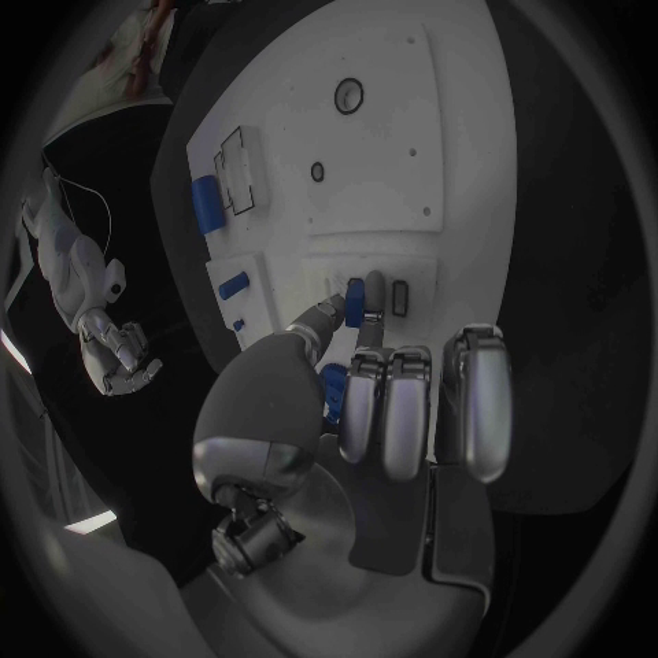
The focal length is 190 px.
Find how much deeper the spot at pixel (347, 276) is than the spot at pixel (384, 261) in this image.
2.2 cm
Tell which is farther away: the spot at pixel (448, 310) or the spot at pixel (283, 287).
The spot at pixel (283, 287)
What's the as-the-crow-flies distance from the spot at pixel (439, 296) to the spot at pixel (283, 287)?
16.1 cm
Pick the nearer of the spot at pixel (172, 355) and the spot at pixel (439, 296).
The spot at pixel (439, 296)
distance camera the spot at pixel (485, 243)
9.1 cm
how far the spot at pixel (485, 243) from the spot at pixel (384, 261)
7.1 cm
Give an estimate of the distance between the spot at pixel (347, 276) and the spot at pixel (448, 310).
8.2 cm
